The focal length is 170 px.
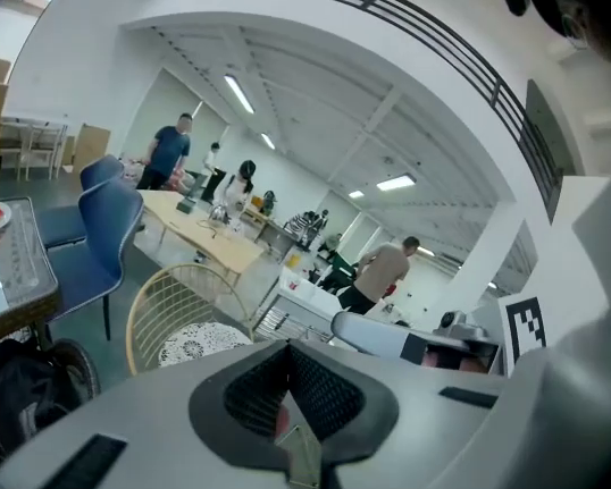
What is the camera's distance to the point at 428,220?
12.227 feet

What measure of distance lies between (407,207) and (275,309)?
3.939 meters

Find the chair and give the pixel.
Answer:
[178,301]

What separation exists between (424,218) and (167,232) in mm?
5307

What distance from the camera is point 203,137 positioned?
4231 millimetres

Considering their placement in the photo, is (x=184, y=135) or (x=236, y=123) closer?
(x=184, y=135)

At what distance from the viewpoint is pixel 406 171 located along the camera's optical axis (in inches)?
105.45

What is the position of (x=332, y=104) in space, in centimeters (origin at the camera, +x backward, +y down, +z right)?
(-210.4, -200.0, 41.7)

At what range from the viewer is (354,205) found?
219.17 inches

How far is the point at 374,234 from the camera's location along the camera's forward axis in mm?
5720

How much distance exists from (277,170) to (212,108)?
2687mm

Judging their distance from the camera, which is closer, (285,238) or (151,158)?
(151,158)

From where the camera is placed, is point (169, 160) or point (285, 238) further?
point (285, 238)

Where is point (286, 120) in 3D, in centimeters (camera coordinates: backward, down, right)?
(-342.4, -280.5, -36.9)

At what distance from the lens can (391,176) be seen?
317.9cm

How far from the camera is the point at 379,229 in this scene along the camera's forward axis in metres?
5.717

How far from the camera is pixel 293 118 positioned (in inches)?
124.66

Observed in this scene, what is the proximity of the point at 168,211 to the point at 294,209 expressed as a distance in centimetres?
449.7
